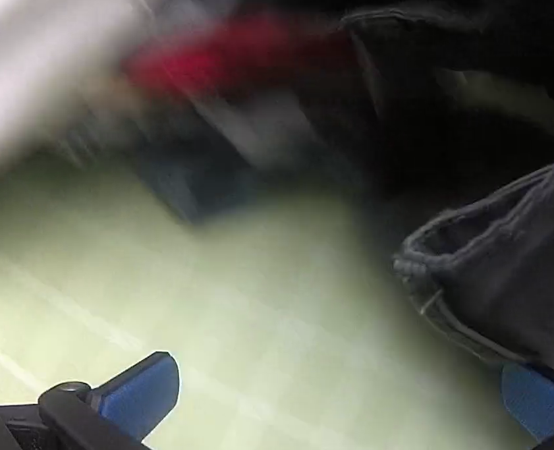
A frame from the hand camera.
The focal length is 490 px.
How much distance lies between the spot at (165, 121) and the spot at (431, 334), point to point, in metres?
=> Approximately 0.198 metres.
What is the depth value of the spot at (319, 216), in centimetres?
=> 30.1 centimetres, roughly.
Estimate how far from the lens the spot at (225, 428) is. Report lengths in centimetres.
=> About 23.4 centimetres.
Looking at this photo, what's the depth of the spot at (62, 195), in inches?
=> That's 12.1 inches.
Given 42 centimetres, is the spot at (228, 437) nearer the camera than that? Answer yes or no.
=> yes
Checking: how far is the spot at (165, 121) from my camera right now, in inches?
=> 11.2 inches.
